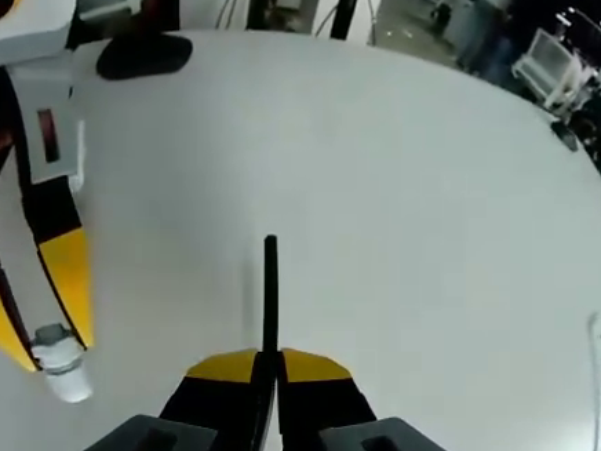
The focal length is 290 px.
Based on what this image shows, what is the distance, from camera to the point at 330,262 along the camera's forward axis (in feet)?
0.561

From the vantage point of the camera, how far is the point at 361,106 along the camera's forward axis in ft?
0.871

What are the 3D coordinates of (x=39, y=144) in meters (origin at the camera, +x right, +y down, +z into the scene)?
(-0.102, -0.032, 0.078)

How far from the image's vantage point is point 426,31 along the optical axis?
289.8 centimetres

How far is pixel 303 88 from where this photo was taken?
25.9cm

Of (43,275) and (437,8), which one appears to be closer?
(43,275)

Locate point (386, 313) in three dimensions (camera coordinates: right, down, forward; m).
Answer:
(0.052, 0.052, 0.163)

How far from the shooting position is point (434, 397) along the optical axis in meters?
0.140

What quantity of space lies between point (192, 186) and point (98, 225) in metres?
0.065

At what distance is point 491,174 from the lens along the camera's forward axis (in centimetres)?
26.9

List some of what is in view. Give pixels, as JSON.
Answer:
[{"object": "black cable", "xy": [270, 288]}]

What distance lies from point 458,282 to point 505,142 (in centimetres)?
27.3

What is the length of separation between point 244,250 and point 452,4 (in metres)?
4.127

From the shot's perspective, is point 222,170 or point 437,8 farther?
point 437,8

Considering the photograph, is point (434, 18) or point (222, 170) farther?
point (434, 18)

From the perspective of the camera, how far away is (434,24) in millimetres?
2994

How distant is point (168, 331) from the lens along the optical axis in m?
0.129

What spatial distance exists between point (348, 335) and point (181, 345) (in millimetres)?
87
